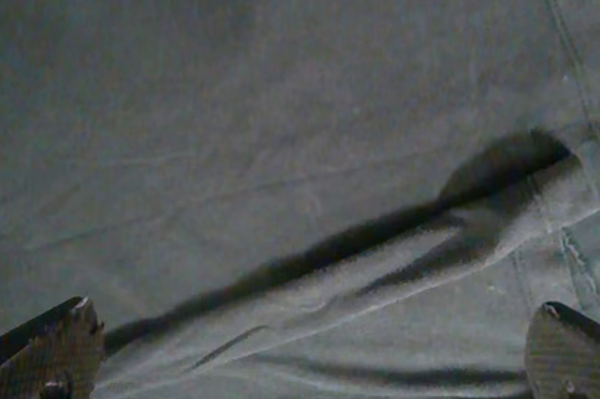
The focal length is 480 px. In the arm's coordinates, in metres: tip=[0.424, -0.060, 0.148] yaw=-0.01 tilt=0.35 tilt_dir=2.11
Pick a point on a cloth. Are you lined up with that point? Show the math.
Cloth: at (245, 112)
Where the gripper would land: (372, 177)
Gap right in the image ~ -0.068 m
Gap up in the image ~ 0.033 m
Image right, in the arm's axes = (cos(yaw), sin(yaw)) = (cos(-0.01), sin(-0.01)) = (1.000, -0.010)
Image up, in the arm's axes = (-sin(yaw), cos(yaw)) = (0.010, 1.000)
Move = gap right * image right + gap up * image up = -0.068 * (1.000, -0.010) + 0.033 * (0.010, 1.000) = (-0.068, 0.034) m
New position = tip + move = (0.424, -0.060) + (-0.068, 0.034) = (0.356, -0.026) m
Distance to move = sqrt((-0.068)**2 + 0.034**2) = 0.076 m
Lined up (within 0.02 m)? 0.076 >= 0.02, so no
